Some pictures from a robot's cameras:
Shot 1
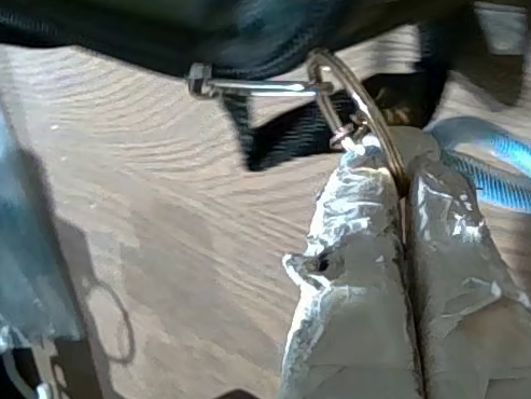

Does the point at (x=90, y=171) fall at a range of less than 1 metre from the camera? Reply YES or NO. YES.
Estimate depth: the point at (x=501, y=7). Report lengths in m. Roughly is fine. ~0.27 metres.
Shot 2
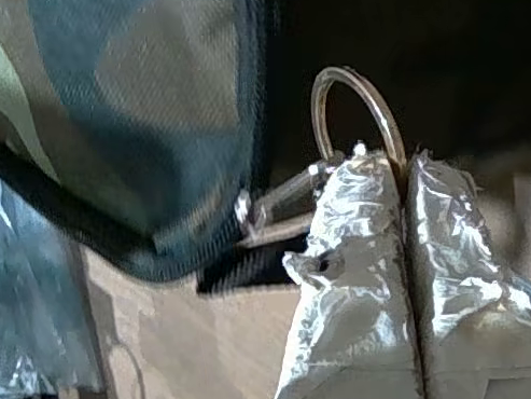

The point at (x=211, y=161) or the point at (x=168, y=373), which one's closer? The point at (x=211, y=161).
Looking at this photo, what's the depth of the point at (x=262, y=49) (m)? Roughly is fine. ~0.16 metres.
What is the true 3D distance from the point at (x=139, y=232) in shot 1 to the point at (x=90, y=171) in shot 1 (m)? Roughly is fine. ~0.07 metres.
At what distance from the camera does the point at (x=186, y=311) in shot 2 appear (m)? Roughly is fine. ~0.57 metres.
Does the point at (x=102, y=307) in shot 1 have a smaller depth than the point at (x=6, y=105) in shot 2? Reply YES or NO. NO.
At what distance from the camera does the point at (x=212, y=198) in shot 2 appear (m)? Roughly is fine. ~0.18 metres.
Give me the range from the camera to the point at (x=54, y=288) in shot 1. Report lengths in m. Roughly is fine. ~0.68 metres.
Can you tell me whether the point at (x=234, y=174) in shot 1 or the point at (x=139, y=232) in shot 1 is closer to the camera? The point at (x=234, y=174) in shot 1.
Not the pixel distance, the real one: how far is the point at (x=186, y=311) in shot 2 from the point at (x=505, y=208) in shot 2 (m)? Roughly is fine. ~0.33 metres.
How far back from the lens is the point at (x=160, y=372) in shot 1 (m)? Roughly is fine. ~0.62 metres.
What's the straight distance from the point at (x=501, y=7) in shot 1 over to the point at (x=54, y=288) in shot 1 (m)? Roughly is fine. ~0.53 metres.
